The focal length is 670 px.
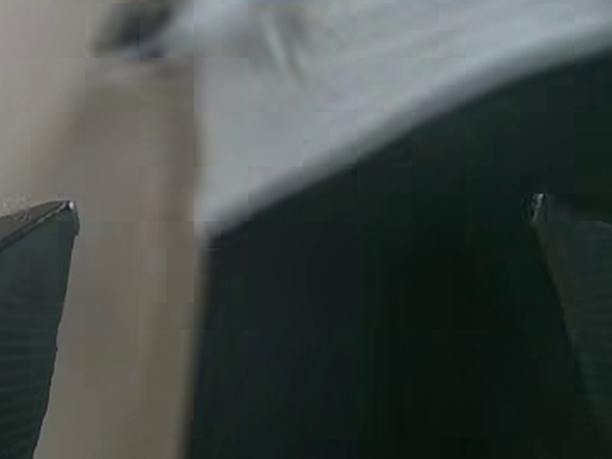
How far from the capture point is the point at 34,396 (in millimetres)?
81

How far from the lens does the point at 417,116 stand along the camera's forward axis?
0.346 ft

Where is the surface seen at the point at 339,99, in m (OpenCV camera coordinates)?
(0.005, -0.021, 0.109)

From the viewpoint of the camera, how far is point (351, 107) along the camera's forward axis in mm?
107

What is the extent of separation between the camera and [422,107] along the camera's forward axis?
10.4 cm

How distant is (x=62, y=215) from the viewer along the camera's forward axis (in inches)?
3.63

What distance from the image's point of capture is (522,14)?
0.100 meters

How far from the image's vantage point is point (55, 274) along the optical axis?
0.089 meters

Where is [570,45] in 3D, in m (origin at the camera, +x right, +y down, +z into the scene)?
(0.038, -0.027, 0.099)

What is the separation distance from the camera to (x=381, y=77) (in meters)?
0.107

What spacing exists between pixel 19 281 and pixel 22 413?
15mm

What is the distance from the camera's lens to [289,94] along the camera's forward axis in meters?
0.114

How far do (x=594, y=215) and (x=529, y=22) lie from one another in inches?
1.25

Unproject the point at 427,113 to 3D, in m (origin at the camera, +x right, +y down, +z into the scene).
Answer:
(0.019, -0.018, 0.105)
